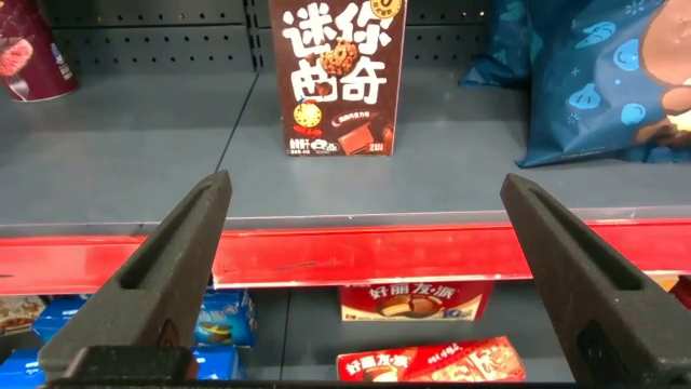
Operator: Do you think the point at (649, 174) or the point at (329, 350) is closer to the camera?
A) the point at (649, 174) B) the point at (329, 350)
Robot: A)
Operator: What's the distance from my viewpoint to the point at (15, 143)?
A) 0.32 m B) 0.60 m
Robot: A)
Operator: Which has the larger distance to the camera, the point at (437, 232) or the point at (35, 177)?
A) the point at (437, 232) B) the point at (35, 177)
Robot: B)
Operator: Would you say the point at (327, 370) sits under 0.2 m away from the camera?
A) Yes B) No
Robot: B)
